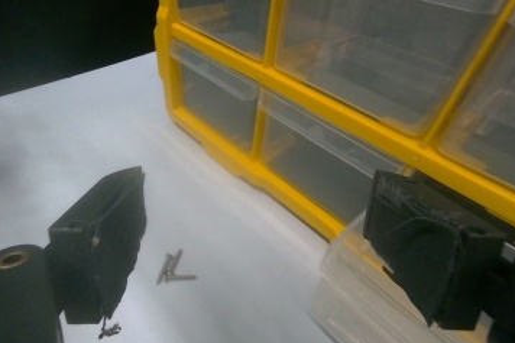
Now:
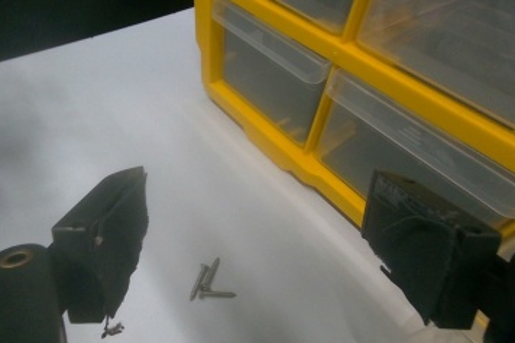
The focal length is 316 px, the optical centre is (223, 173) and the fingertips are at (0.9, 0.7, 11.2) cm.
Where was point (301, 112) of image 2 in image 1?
[246, 127]
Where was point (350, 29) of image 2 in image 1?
[268, 57]
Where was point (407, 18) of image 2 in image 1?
[313, 49]
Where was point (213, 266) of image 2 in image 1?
[177, 255]
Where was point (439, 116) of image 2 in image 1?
[335, 117]
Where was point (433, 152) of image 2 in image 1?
[339, 146]
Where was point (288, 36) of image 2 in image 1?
[227, 66]
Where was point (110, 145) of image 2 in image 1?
[87, 164]
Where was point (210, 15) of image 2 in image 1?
[168, 53]
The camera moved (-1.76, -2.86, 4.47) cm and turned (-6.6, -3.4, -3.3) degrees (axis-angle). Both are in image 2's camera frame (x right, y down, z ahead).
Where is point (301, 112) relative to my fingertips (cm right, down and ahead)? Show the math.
Match in image 1: (246, 127)
Lens distortion: small
Without the rotation = (246, 127) rotated by (6.6, 3.4, 3.3) degrees = (270, 91)
Parallax in x = 270 - 301 = -31 px
Pixels from centre = 270 - 223 = 47 px
Depth = (focal length × move right - pixels from centre × move ahead) / parallax = (316 × (-1.76) - 47 × 4.47) / (-31) = (-556.16 - 210.09) / (-31) = -766.25 / (-31) = 24.7 cm
Right of the camera = (x - centre x) × depth / focal length = (301 - 223) × 24.7 / 316 = 6.1 cm
Down from the camera = (y - centre y) × depth / focal length = (112 - 173) × 24.7 / 316 = -4.8 cm
Offset = (right, down, depth) - fingertips = (6.1, -4.8, 24.7) - (0.9, 0.7, 11.2) = (5.2, -5.5, 13.5) cm
Between the fingers? no
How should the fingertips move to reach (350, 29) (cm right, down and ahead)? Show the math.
Match in image 1: (268, 57)
Lens distortion: small
Without the rotation = (268, 57) rotated by (6.6, 3.4, 3.3) degrees = (298, 16)
Parallax in x = 298 - 350 = -52 px
Pixels from centre = 298 - 223 = 75 px
Depth = (focal length × move right - pixels from centre × move ahead) / parallax = (316 × (-1.76) - 75 × 4.47) / (-52) = (-556.16 - 335.25) / (-52) = -891.41 / (-52) = 17.1 cm
Right of the camera = (x - centre x) × depth / focal length = (350 - 223) × 17.1 / 316 = 6.9 cm
Down from the camera = (y - centre y) × depth / focal length = (29 - 173) × 17.1 / 316 = -7.8 cm
Offset = (right, down, depth) - fingertips = (6.9, -7.8, 17.1) - (0.9, 0.7, 11.2) = (6.0, -8.5, 5.9) cm
Between the fingers? no
